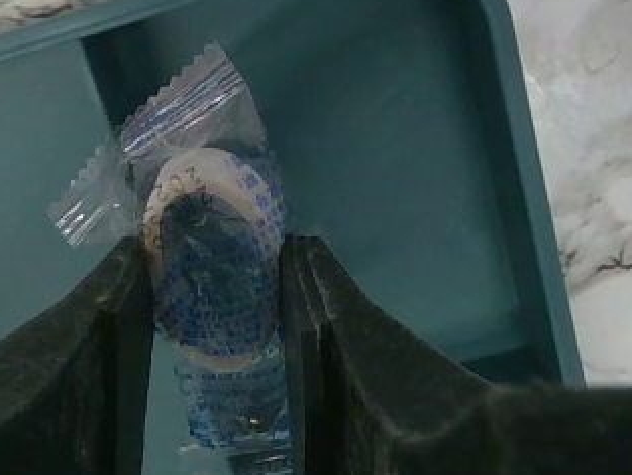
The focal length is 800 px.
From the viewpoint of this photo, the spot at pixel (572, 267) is 7.6 inches away.
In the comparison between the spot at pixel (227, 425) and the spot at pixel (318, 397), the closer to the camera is the spot at pixel (318, 397).
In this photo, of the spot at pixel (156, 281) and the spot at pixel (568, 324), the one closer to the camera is the spot at pixel (156, 281).
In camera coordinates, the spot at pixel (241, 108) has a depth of 5.5 inches.
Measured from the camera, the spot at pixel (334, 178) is 7.2 inches away.
